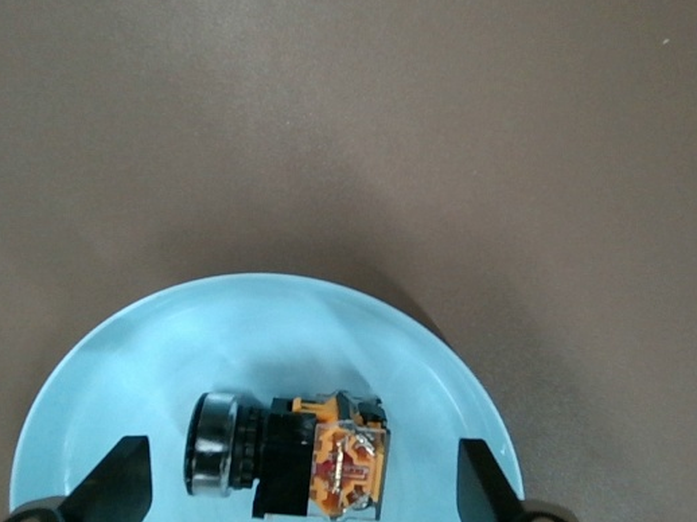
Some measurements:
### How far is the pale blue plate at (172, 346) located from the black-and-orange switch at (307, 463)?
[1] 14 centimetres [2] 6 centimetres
[2]

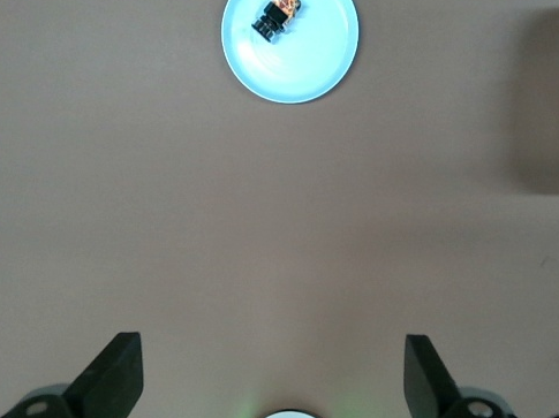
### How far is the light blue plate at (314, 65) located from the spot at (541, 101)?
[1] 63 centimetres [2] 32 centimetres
[2]

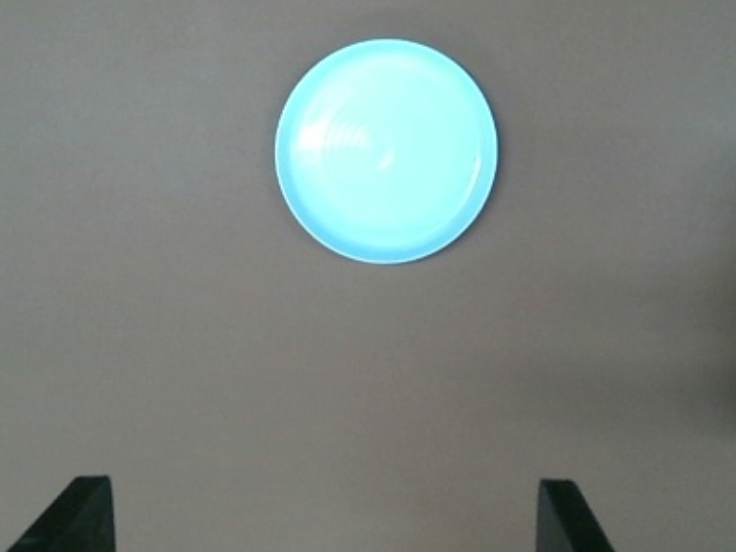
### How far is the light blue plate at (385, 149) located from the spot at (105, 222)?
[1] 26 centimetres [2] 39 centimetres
[1]

